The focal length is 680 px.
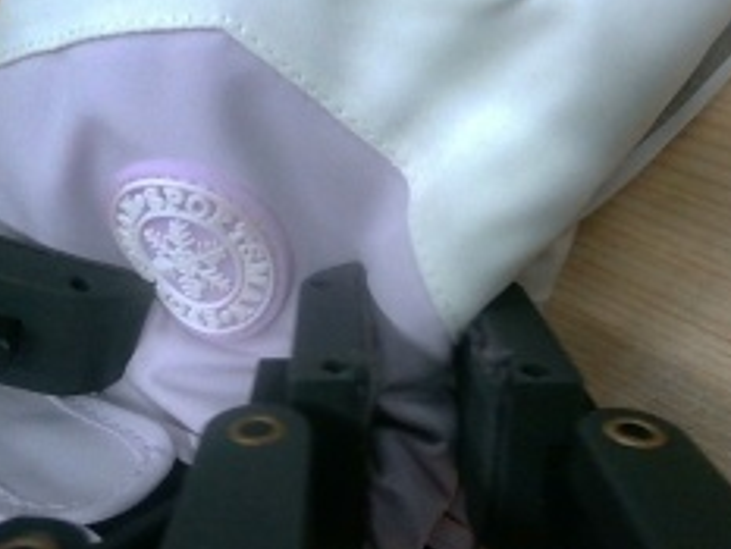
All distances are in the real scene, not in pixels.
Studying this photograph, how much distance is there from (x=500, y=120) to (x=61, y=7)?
0.055 metres

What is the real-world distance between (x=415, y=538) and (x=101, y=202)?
0.066 m

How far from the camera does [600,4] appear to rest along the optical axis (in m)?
0.077

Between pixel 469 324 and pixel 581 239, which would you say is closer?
pixel 469 324

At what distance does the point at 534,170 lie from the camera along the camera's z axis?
8.3cm

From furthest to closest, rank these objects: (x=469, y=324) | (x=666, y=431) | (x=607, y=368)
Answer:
(x=607, y=368) → (x=469, y=324) → (x=666, y=431)

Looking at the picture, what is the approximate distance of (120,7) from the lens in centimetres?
9.0

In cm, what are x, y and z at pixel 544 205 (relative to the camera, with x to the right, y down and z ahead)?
(2.2, -0.8, 8.5)

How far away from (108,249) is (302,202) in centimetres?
3.7

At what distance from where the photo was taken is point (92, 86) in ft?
0.305

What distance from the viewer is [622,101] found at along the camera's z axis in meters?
0.082

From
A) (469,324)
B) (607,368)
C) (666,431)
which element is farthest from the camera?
(607,368)

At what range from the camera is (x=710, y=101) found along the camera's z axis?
0.445 feet

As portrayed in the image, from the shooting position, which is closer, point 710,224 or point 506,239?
point 506,239

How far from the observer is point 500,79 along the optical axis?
82 millimetres

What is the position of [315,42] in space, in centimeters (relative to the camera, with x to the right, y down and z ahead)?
(-0.7, -3.2, 9.4)

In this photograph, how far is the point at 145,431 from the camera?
0.327 ft

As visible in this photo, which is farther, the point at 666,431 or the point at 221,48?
the point at 221,48

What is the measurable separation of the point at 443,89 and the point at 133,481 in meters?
0.069

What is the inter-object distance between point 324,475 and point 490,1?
56 millimetres

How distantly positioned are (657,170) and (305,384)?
0.092m

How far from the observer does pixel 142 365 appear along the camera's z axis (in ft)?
0.324

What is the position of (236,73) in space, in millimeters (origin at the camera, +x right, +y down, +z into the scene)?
(-18, -28, 94)
